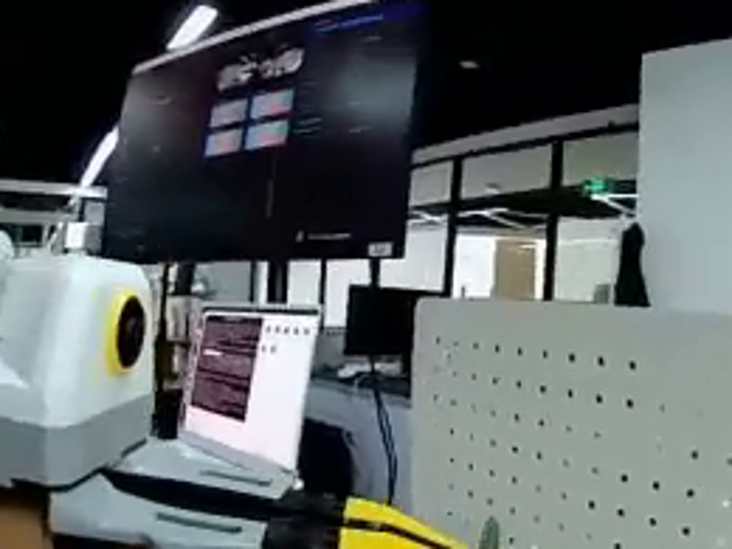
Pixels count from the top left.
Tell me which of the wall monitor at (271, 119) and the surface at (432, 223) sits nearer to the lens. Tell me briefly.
The wall monitor at (271, 119) sits closer.
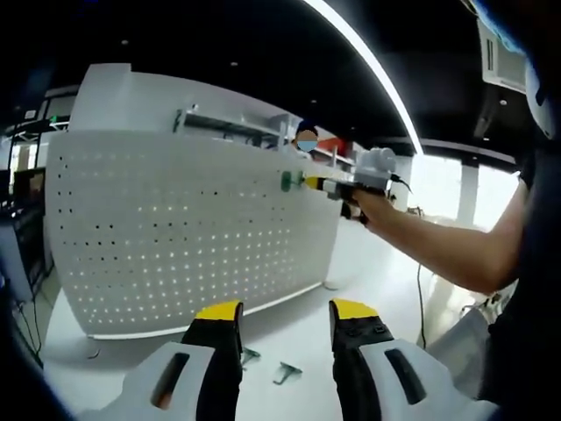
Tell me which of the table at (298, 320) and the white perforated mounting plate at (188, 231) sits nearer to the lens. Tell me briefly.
The white perforated mounting plate sits closer.
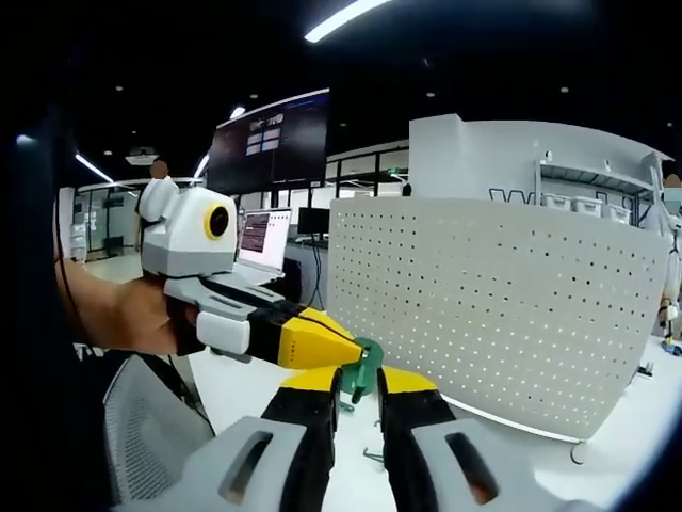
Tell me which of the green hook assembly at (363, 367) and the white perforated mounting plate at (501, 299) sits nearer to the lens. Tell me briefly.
The green hook assembly sits closer.
